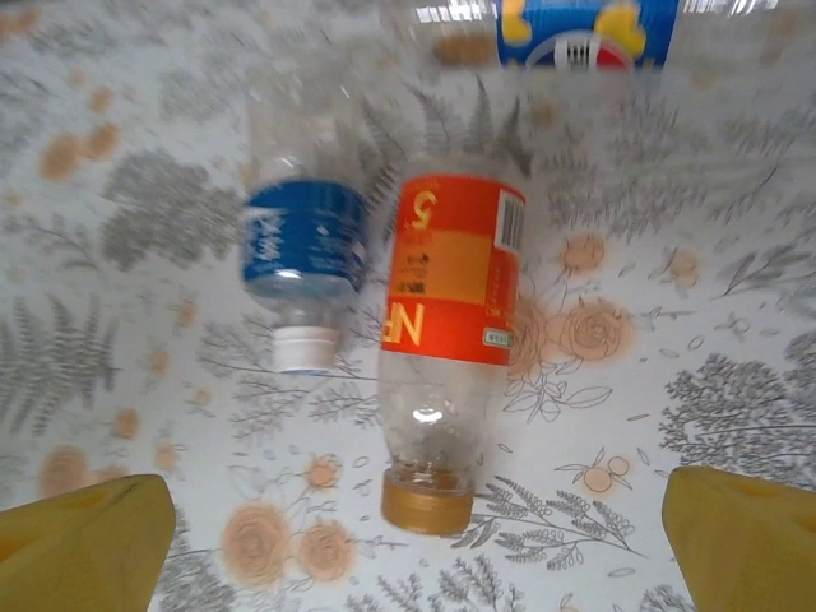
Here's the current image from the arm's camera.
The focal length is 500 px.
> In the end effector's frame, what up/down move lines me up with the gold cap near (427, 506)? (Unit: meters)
down: 0.088 m
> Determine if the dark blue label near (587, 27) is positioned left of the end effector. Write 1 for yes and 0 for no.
0
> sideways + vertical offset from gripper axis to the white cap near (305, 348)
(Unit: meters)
left: 0.050 m and down: 0.045 m
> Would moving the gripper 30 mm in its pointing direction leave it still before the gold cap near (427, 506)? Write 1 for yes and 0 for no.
1
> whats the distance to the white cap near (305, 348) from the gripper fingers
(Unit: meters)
0.149 m
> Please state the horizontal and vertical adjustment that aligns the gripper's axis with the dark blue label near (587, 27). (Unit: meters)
right: 0.079 m and up: 0.091 m
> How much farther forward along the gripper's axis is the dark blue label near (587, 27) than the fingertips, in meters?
0.182 m
